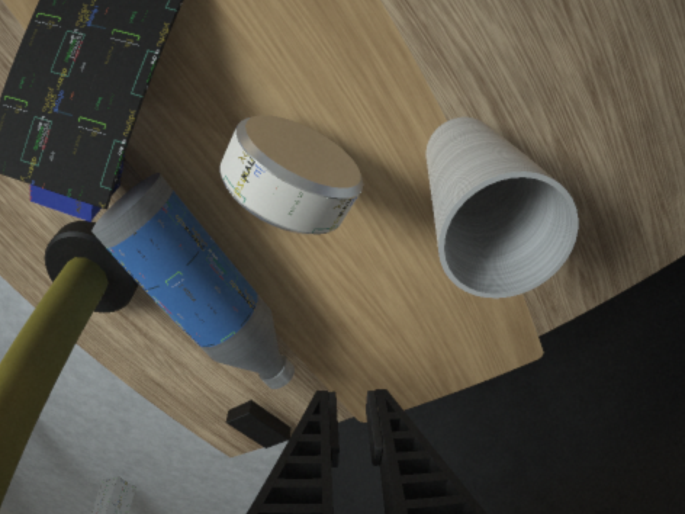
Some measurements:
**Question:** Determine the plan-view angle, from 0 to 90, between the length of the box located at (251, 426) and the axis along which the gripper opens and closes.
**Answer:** 51 deg

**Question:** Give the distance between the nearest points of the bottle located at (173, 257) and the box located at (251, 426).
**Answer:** 8 cm

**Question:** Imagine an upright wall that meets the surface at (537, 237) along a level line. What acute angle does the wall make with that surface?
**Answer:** 6 deg

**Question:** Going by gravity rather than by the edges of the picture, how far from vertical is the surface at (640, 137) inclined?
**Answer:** 90 deg

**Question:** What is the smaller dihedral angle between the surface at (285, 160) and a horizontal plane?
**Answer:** 89 deg

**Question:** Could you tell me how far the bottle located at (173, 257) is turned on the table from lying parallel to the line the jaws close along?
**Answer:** 60 deg

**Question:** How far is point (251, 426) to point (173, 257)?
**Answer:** 26 cm

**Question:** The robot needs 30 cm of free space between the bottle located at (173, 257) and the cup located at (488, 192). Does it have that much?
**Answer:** no

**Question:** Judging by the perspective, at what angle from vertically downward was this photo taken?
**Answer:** 36 deg

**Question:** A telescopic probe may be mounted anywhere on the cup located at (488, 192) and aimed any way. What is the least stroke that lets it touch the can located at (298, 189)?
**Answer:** 4 cm

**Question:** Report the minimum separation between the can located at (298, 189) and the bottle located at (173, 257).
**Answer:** 5 cm

